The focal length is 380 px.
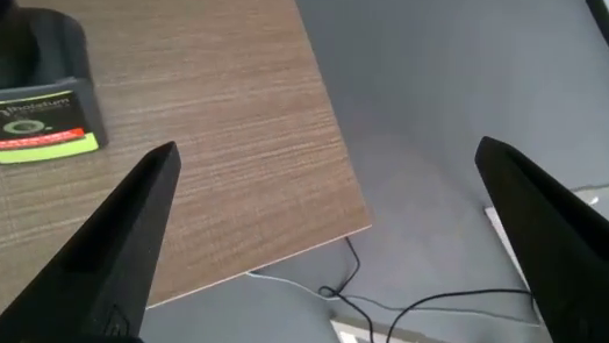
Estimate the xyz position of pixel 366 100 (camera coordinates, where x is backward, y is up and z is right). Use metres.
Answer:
(-1.306, 0.246, 0.213)

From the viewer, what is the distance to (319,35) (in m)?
1.292

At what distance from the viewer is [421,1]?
5.034 feet

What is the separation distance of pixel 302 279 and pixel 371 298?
228mm

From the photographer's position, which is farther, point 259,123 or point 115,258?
point 259,123

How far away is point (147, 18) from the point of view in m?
0.277

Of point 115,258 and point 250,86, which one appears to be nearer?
point 115,258

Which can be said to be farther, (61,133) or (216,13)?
(216,13)

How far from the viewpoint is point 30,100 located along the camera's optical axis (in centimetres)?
14.9

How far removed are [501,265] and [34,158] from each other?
4.833 ft

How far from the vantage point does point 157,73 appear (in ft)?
0.888

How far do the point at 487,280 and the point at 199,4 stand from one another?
1.349 m

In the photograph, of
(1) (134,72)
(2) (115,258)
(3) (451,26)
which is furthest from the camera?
(3) (451,26)

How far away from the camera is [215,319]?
0.932 m

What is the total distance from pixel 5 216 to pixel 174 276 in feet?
0.339

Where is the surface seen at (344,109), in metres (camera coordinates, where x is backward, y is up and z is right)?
(-1.258, 0.206, 0.131)

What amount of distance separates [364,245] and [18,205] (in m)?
1.023

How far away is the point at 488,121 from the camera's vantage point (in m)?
1.521

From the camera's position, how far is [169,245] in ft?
0.810

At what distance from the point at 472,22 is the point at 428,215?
36.23 inches

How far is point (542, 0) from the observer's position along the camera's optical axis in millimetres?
1919

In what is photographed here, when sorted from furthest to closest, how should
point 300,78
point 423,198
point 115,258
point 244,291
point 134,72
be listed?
point 423,198
point 244,291
point 300,78
point 134,72
point 115,258

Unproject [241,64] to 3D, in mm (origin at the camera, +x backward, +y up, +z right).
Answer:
(-302, 86, -51)
